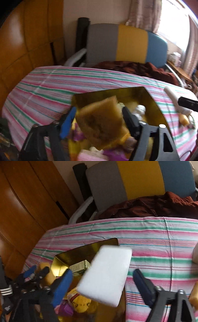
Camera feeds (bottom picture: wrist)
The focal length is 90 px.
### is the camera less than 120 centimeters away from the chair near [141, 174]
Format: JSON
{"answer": true}

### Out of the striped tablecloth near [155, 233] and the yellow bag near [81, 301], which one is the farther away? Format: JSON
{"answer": "striped tablecloth"}

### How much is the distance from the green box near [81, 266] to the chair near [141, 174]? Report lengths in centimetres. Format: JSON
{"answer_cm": 83.0}

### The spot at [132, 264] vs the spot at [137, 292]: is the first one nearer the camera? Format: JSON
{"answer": false}

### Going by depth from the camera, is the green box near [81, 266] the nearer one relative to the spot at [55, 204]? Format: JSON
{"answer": true}

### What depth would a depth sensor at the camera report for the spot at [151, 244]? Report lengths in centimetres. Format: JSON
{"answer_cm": 25.4}

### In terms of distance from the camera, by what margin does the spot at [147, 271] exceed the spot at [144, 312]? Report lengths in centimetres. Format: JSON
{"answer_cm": 6.9}

